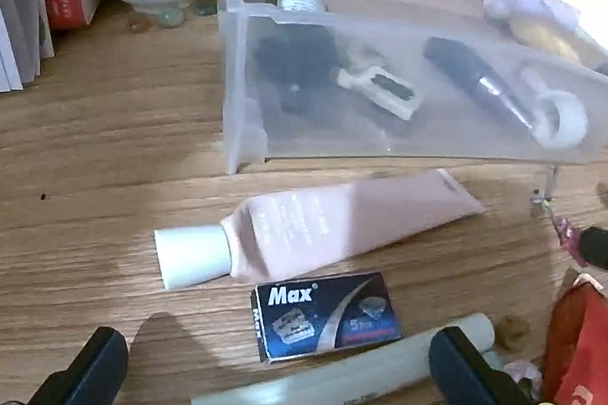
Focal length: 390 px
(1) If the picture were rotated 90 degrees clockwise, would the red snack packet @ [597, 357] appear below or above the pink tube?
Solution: below
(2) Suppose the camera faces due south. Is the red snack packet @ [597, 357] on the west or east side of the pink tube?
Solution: west
